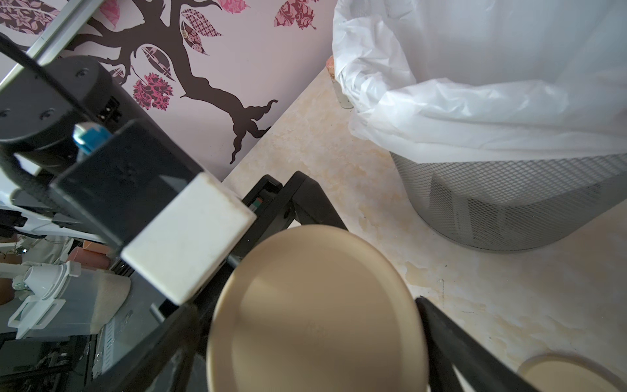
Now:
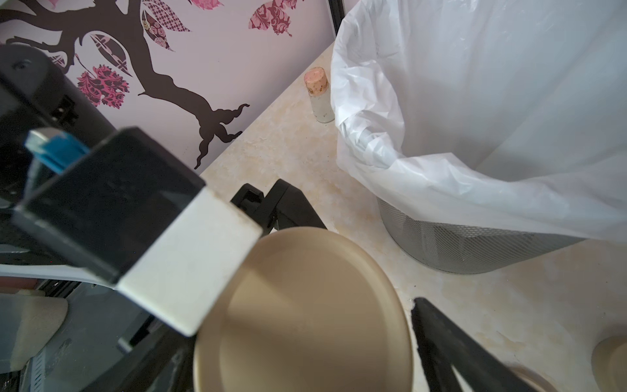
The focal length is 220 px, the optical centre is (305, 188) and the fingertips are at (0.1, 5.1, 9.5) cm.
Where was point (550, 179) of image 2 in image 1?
[557, 82]
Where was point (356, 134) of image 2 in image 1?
[351, 80]
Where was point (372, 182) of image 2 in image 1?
[374, 132]
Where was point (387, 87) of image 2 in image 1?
[388, 36]
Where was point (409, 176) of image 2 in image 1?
[398, 106]
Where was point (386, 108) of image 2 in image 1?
[386, 55]
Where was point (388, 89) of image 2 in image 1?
[389, 38]
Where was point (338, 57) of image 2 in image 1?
[338, 15]
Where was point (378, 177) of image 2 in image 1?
[375, 120]
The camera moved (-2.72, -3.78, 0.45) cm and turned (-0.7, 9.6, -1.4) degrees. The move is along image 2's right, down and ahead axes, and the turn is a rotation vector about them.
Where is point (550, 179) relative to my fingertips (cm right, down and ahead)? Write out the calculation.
Match in image 1: (557, 82)
Lens distortion: small
Corrected for the turn = (557, 82) rotated by (0.7, -9.6, 1.4) degrees = (488, 100)
Disparity in y = 100 - 179 = -79 px
Pixels from centre = 100 - 188 = -88 px
Depth = (focal length × move down - pixels from centre × move ahead) / disparity = (220 × (-3.78) - (-88) × 0.45) / (-79) = (-831.6 - (-39.6)) / (-79) = -792 / (-79) = 10.0 cm
Right of the camera = (x - centre x) × depth / focal length = (550 - 305) × 10.0 / 220 = 11.1 cm
Down from the camera = (y - centre y) × depth / focal length = (179 - 188) × 10.0 / 220 = -0.4 cm
Offset = (right, down, depth) - fingertips = (11.1, -0.4, 10.0) - (0.1, 5.1, 9.5) = (11.0, -5.5, 0.5) cm
Would closing now pinch that exact spot? no
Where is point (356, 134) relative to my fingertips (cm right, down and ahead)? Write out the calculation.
Match in image 1: (351, 80)
Lens distortion: small
Corrected for the turn = (351, 80) rotated by (0.7, -9.6, 1.4) degrees = (316, 80)
Disparity in y = 80 - 134 = -54 px
Pixels from centre = 80 - 188 = -108 px
Depth = (focal length × move down - pixels from centre × move ahead) / disparity = (220 × (-3.78) - (-108) × 0.45) / (-54) = (-831.6 - (-48.6)) / (-54) = -783 / (-54) = 14.5 cm
Right of the camera ≈ 3.3 cm
Down from the camera ≈ -3.3 cm
Offset = (right, down, depth) - fingertips = (3.3, -3.3, 14.5) - (0.1, 5.1, 9.5) = (3.2, -8.4, 5.0) cm
Would closing now pinch that exact spot? no
